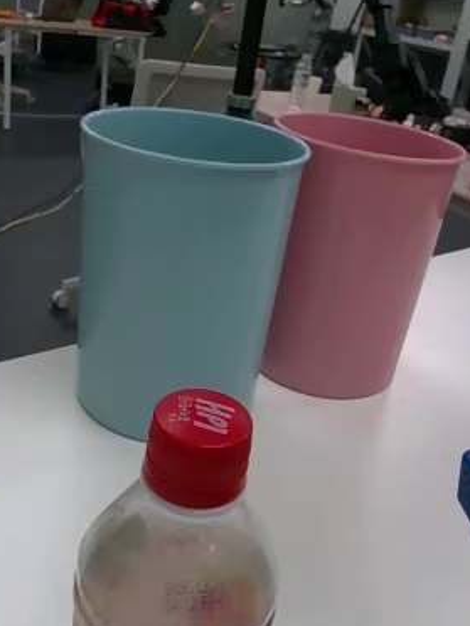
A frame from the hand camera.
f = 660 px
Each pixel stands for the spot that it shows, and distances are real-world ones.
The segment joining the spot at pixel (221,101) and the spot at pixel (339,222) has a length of 163 centimetres.
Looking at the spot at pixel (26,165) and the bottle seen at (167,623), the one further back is the spot at pixel (26,165).
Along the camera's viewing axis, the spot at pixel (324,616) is 38 centimetres out.
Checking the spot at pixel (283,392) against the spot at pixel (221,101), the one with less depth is the spot at pixel (283,392).
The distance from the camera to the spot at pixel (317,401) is 59 centimetres.
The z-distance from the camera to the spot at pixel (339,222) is 52 centimetres.
